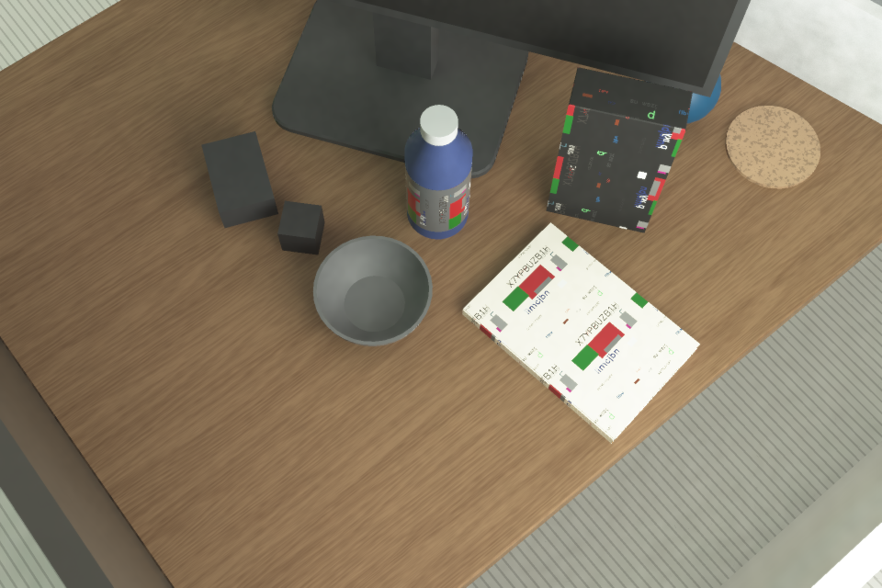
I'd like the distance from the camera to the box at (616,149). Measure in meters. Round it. 0.89m
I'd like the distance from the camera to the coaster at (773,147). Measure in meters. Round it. 1.03m
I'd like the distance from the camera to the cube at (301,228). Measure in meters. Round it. 0.96m
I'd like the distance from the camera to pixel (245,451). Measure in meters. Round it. 0.92m
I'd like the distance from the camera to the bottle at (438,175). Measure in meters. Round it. 0.89m
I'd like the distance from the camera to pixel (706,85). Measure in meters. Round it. 0.92m
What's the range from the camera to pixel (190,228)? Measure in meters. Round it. 1.00m
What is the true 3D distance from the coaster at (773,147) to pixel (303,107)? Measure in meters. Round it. 0.45m
